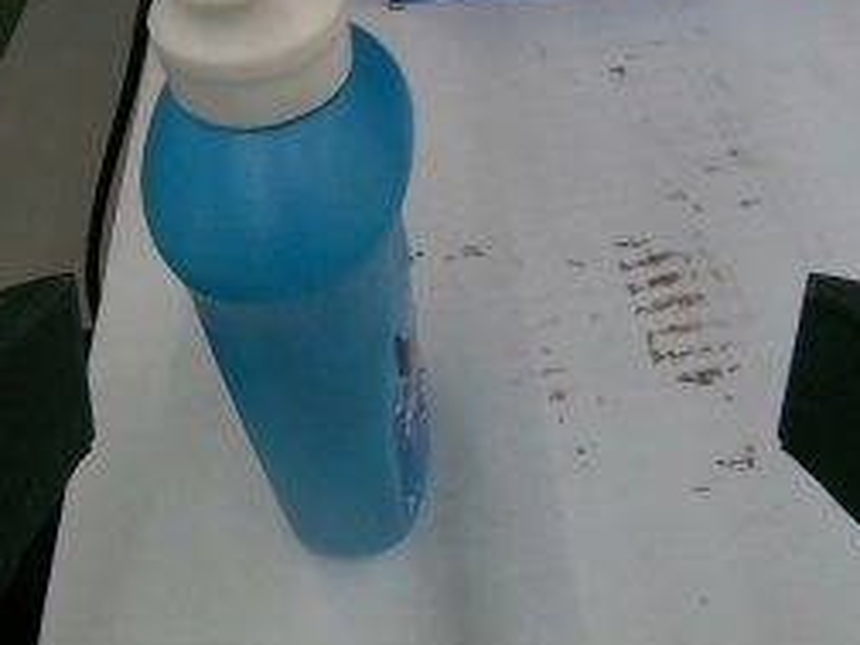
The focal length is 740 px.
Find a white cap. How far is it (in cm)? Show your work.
Position in the image: (250, 8)
Edges: (151, 32), (346, 32)
Size in pixels = 346 - 151 = 195 px
Actual size ≈ 3.0 cm
Depth = focal length × actual size / size in pixels = 740 × 3.0 / 195 = 11.4 cm
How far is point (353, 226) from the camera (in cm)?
12.8
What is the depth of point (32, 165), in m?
1.35
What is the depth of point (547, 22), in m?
0.42
